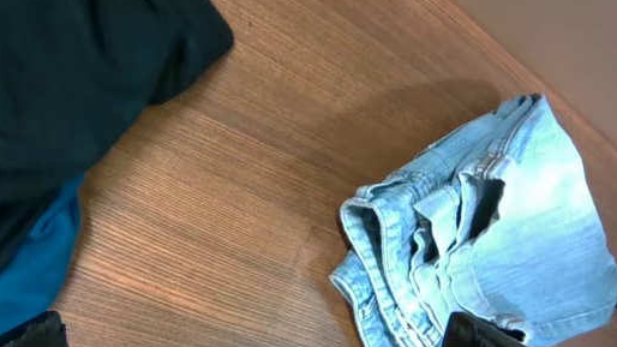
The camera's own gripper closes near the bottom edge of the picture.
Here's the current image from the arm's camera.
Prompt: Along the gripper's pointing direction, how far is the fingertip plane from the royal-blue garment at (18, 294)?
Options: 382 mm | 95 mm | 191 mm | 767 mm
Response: 95 mm

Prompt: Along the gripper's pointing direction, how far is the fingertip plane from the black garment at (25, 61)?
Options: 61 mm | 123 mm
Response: 123 mm

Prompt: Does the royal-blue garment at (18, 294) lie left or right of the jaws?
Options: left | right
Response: left

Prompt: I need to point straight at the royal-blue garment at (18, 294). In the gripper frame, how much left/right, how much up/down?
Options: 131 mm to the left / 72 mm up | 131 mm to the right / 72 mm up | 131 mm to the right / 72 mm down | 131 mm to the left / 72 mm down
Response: 131 mm to the left / 72 mm down

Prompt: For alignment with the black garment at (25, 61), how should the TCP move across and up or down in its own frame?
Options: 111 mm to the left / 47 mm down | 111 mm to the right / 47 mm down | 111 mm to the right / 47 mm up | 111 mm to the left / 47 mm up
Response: 111 mm to the left / 47 mm up

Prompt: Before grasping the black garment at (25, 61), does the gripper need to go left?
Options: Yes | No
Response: Yes

